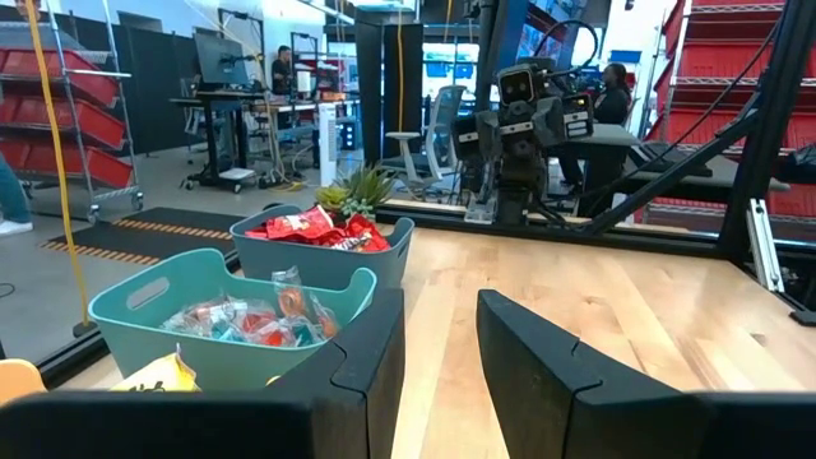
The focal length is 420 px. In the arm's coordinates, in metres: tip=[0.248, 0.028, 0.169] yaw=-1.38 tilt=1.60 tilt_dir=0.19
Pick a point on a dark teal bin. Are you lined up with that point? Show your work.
Dark teal bin: pixel (327, 265)
Going straight down, the gripper lands: below the image
Gap right in the image ≈ -0.099 m
Gap up in the image ≈ 0.307 m
Image right, in the arm's axes = (cos(yaw), sin(yaw)) = (cos(-1.38), sin(-1.38)) = (0.190, -0.982)
Image up, in the arm's axes = (-sin(yaw), cos(yaw)) = (0.982, 0.190)
Move = gap right * image right + gap up * image up = -0.099 * (0.190, -0.982) + 0.307 * (0.982, 0.190) = (0.283, 0.156) m
New position = tip + move = (0.248, 0.028) + (0.283, 0.156) = (0.531, 0.184) m
Distance to move = sqrt(0.283^2 + 0.156^2) = 0.323 m
Lined up (within 0.02 m)? 0.323 >= 0.02, so no
